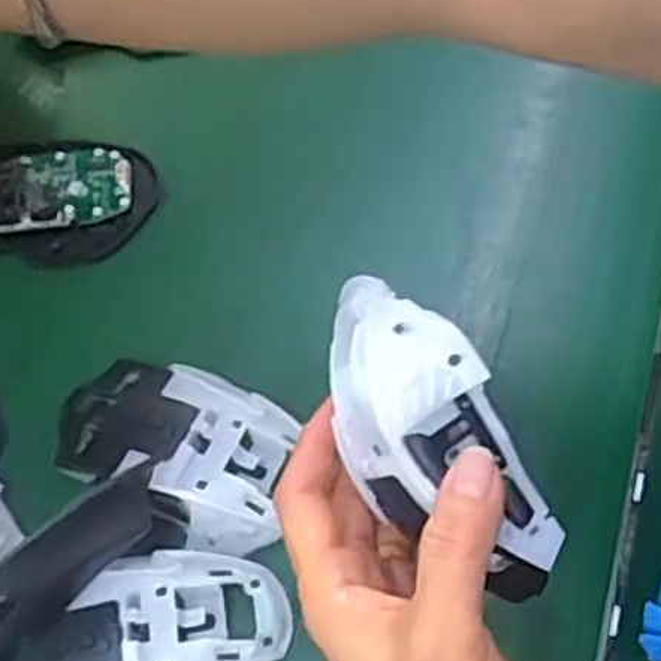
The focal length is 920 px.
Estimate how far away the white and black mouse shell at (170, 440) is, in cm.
37.7
